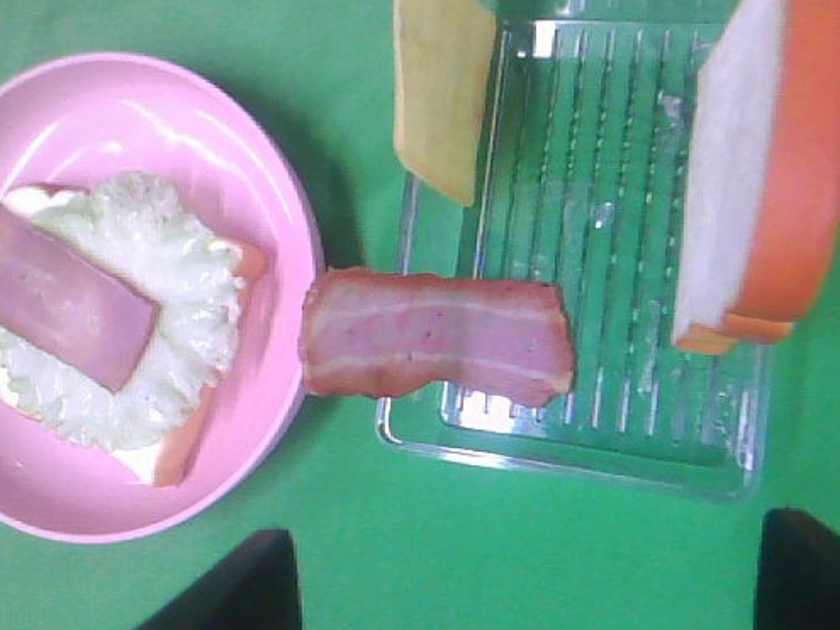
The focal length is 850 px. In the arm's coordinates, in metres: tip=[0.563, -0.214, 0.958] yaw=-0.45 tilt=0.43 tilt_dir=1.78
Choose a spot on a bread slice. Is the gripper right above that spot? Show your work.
Bread slice: pixel (783, 72)
Where the gripper would land: (651, 426)
Offset right in the image ≈ 0.040 m
Offset up in the image ≈ 0.094 m
Image right, in the arm's axes = (cos(yaw), sin(yaw)) = (cos(-0.45), sin(-0.45)) = (0.900, -0.435)
Image up, in the arm's axes = (-sin(yaw), cos(yaw)) = (0.435, 0.900)
Move = offset right * image right + offset up * image up = 0.040 * (0.900, -0.435) + 0.094 * (0.435, 0.900) = (0.077, 0.067) m
New position = tip + move = (0.563, -0.214) + (0.077, 0.067) = (0.640, -0.147) m
Distance to move = sqrt(0.077^2 + 0.067^2) = 0.102 m
Lined up (within 0.02 m)? 0.102 >= 0.02, so no
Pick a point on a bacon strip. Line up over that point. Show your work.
Bacon strip: pixel (384, 335)
Where the gripper would land: (651, 426)
Offset right in the image ≈ -0.087 m
Offset up in the image ≈ 0.035 m
Image right, in the arm's axes = (cos(yaw), sin(yaw)) = (cos(-0.45), sin(-0.45)) = (0.900, -0.435)
Image up, in the arm's axes = (-sin(yaw), cos(yaw)) = (0.435, 0.900)
Move = offset right * image right + offset up * image up = -0.087 * (0.900, -0.435) + 0.035 * (0.435, 0.900) = (-0.063, 0.069) m
New position = tip + move = (0.563, -0.214) + (-0.063, 0.069) = (0.500, -0.145) m
Distance to move = sqrt((-0.063)^2 + 0.069^2) = 0.093 m
Lined up to begin with (within 0.02 m)? 0.093 >= 0.02, so no
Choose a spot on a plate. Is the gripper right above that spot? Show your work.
Plate: pixel (85, 118)
Where the gripper would land: (651, 426)
Offset right in the image ≈ -0.256 m
Offset up in the image ≈ 0.133 m
Image right, in the arm's axes = (cos(yaw), sin(yaw)) = (cos(-0.45), sin(-0.45)) = (0.900, -0.435)
Image up, in the arm's axes = (-sin(yaw), cos(yaw)) = (0.435, 0.900)
Move = offset right * image right + offset up * image up = -0.256 * (0.900, -0.435) + 0.133 * (0.435, 0.900) = (-0.173, 0.231) m
New position = tip + move = (0.563, -0.214) + (-0.173, 0.231) = (0.390, 0.017) m
Distance to move = sqrt((-0.173)^2 + 0.231^2) = 0.289 m
Lined up (within 0.02 m)? 0.289 >= 0.02, so no
